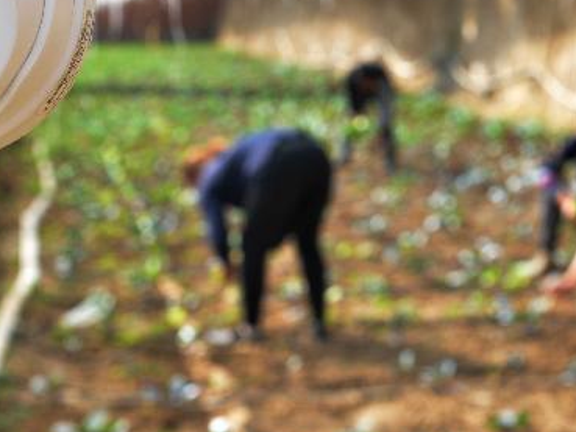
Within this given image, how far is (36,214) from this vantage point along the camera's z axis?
355 inches

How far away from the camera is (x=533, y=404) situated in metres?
4.86

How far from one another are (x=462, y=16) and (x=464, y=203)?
650cm

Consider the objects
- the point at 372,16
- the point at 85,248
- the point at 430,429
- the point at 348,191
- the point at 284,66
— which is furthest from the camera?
the point at 284,66

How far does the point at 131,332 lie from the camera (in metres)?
6.31

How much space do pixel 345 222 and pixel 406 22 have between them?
29.3 feet

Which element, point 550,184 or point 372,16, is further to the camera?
point 372,16

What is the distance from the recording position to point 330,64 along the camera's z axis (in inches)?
826

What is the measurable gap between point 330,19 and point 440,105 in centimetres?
702

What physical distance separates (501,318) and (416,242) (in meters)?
1.94

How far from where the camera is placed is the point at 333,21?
20.8m

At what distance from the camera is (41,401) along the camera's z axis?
5.23 metres

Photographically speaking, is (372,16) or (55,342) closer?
(55,342)

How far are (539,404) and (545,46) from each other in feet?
27.8

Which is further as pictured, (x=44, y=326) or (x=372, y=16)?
(x=372, y=16)

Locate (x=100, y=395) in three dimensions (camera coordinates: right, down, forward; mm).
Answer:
(-908, 871, 5395)

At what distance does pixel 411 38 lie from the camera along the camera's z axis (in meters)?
16.9

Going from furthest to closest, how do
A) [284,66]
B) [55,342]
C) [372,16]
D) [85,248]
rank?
[284,66] → [372,16] → [85,248] → [55,342]

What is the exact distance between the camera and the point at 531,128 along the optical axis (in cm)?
1203

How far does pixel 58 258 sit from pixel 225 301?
1.61m

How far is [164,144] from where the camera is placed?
13188 mm

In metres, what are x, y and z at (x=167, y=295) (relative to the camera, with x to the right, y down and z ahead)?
(-0.77, 0.51, 7.07)

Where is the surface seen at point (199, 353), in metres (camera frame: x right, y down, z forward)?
(-0.47, 0.73, 5.91)
